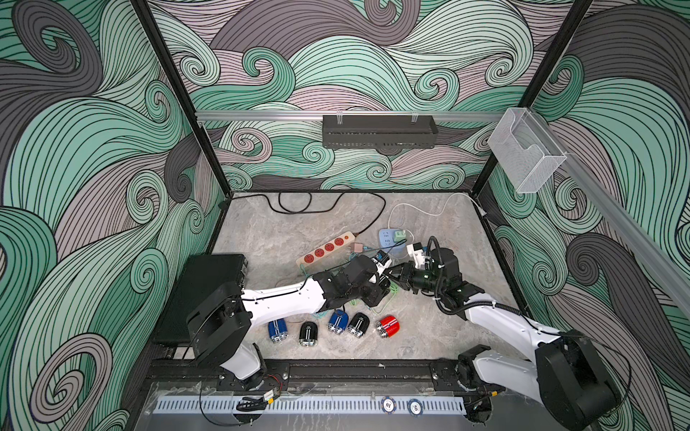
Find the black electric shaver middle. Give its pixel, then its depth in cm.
(359, 323), 82.0 cm
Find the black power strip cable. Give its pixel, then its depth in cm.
(290, 201), 120.8 cm
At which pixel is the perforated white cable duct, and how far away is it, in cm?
(164, 405), 71.1 cm
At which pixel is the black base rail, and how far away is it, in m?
(191, 372), 0.760 m
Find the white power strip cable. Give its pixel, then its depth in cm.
(482, 212), 119.0 cm
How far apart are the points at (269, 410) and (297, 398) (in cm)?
7.7
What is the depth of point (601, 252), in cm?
68.3
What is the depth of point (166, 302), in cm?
84.4
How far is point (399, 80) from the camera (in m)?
0.89
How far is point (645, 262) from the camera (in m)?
0.55
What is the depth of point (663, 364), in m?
0.55
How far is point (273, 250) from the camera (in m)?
1.03
